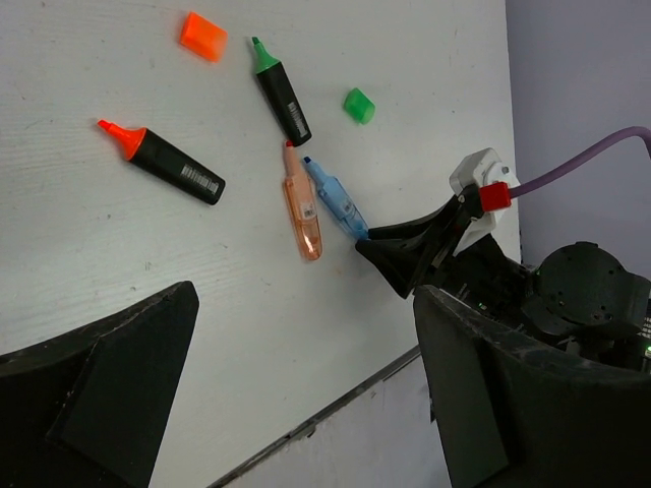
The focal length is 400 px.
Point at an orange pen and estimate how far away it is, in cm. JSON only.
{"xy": [297, 185], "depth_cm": 37.7}
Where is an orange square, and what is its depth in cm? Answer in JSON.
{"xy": [206, 40], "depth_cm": 30.9}
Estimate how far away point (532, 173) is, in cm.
73.6
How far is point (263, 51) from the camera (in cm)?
34.3
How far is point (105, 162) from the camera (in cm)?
27.8
